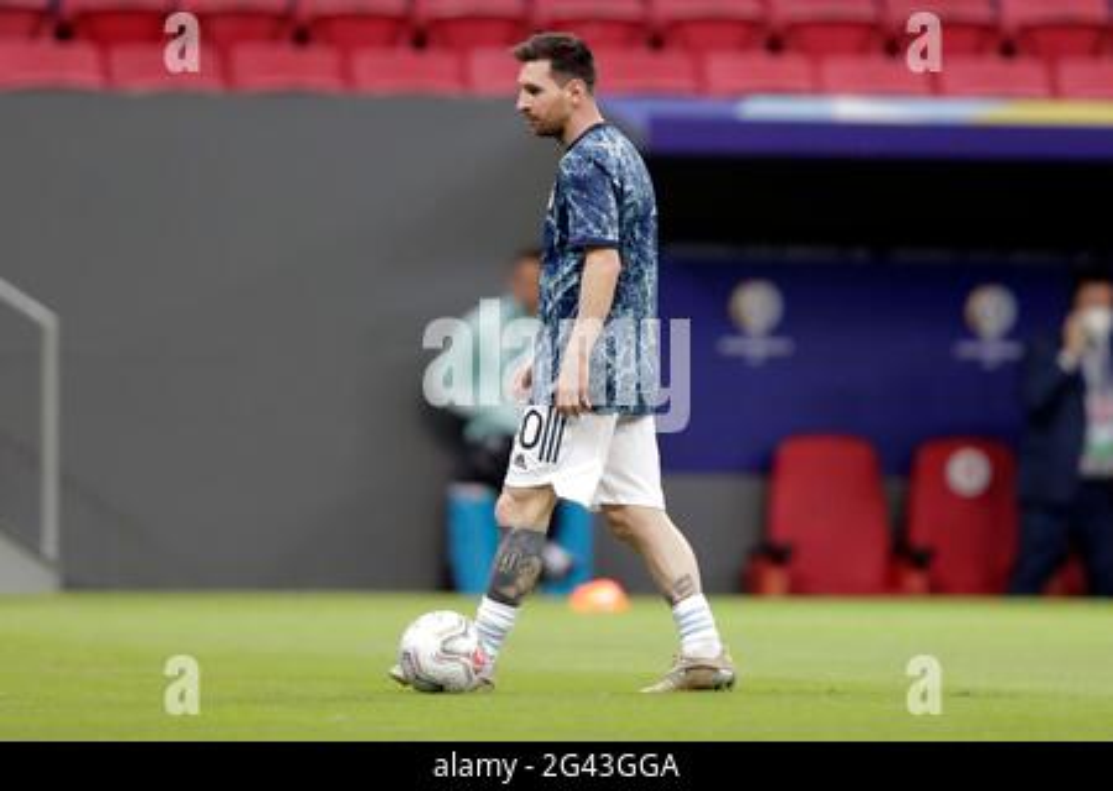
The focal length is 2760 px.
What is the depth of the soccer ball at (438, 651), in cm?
985.9
